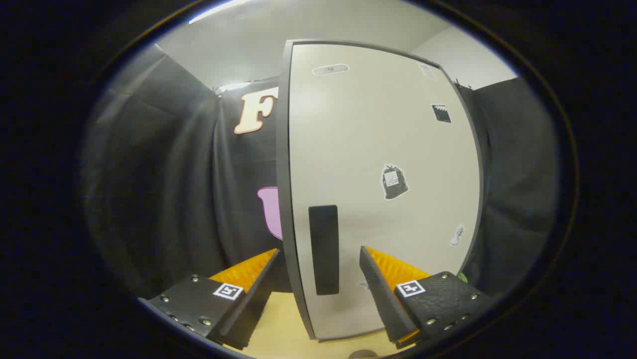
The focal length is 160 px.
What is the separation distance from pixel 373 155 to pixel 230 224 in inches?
29.99

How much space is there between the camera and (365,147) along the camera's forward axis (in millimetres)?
208

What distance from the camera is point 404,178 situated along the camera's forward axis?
0.213m

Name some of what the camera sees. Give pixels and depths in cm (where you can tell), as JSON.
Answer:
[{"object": "pale ceiling", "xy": [249, 40]}, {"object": "small dark square", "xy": [441, 113], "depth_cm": 22.0}, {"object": "dark sack", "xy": [394, 182], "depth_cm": 21.2}, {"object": "pale wall", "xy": [468, 60]}, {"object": "dark upright handle", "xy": [323, 249]}, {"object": "shoe cabinet door", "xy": [378, 149], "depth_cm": 20.9}]

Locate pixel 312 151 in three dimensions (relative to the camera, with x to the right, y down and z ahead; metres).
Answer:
(-0.013, -0.050, 0.202)

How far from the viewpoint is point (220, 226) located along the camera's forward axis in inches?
26.88

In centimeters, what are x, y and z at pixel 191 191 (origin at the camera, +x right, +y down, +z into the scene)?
(-59.2, 2.7, 56.4)

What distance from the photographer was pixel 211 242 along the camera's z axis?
0.626 m

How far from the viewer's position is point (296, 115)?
199 mm

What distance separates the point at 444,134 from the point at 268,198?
69.5 cm

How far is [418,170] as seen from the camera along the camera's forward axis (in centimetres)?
21.5

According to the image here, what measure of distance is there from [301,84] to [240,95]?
804 millimetres

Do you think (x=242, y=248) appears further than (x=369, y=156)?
Yes

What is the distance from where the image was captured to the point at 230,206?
69.7 cm

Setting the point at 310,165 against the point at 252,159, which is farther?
the point at 252,159

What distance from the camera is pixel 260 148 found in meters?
0.709

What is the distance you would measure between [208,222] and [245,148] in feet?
1.491
